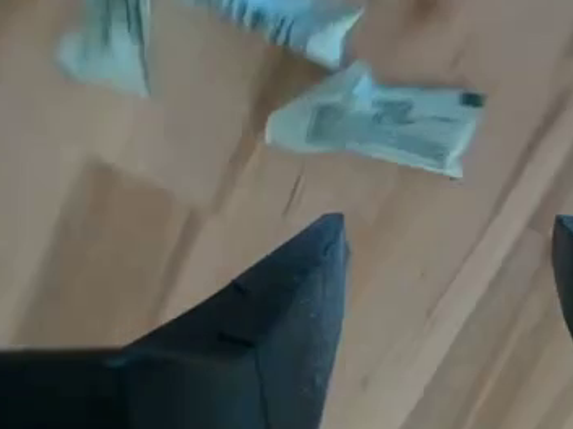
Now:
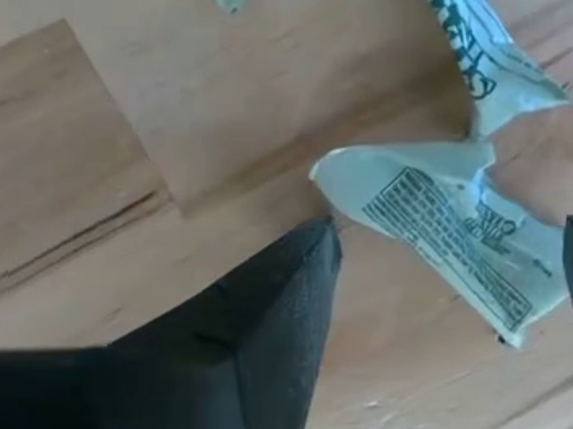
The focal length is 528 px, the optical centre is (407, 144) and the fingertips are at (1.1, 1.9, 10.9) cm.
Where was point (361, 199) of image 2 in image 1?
[301, 137]
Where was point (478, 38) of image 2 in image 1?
[286, 13]
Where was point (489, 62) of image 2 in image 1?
[300, 22]
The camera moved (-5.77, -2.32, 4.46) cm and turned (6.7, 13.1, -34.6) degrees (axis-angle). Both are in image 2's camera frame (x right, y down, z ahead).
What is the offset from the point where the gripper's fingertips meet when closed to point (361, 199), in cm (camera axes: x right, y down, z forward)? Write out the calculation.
Match in image 1: (301, 137)
Lens distortion: small
With the camera's turn undone = (301, 137) rotated by (-6.7, -13.1, 34.6) degrees = (181, 97)
Disparity in x = 181 - 361 = -180 px
Pixels from centre = 181 - 407 = -226 px
Depth = (focal length * move right - pixels from centre * move ahead) / disparity = (528 * (-5.77) - (-226) * 4.46) / (-180) = (-3046.56 - (-1007.96)) / (-180) = -2038.6 / (-180) = 11.3 cm
Right of the camera = (x - centre x) * depth / focal length = (361 - 407) * 11.3 / 528 = -1.0 cm
Down from the camera = (y - centre y) * depth / focal length = (199 - 144) * 11.3 / 528 = 1.2 cm
From the fingertips = (right, down, depth) - fingertips = (-1.0, 1.2, 11.3) - (1.1, 1.9, 10.9) = (-2.1, -0.7, 0.4) cm
Between the fingers? maybe
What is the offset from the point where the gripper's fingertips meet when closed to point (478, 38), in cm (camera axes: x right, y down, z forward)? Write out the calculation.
Match in image 1: (286, 13)
Lens distortion: small
With the camera's turn undone = (286, 13) rotated by (-6.7, -13.1, 34.6) degrees = (247, -15)
Disparity in x = 247 - 478 = -231 px
Pixels from centre = 247 - 407 = -160 px
Depth = (focal length * move right - pixels from centre * move ahead) / disparity = (528 * (-5.77) - (-160) * 4.46) / (-231) = (-3046.56 - (-713.6)) / (-231) = -2332.96 / (-231) = 10.1 cm
Right of the camera = (x - centre x) * depth / focal length = (478 - 407) * 10.1 / 528 = 1.4 cm
Down from the camera = (y - centre y) * depth / focal length = (38 - 144) * 10.1 / 528 = -2.0 cm
From the fingertips = (right, down, depth) - fingertips = (1.4, -2.0, 10.1) - (1.1, 1.9, 10.9) = (0.3, -3.9, -0.8) cm
Between the fingers? no
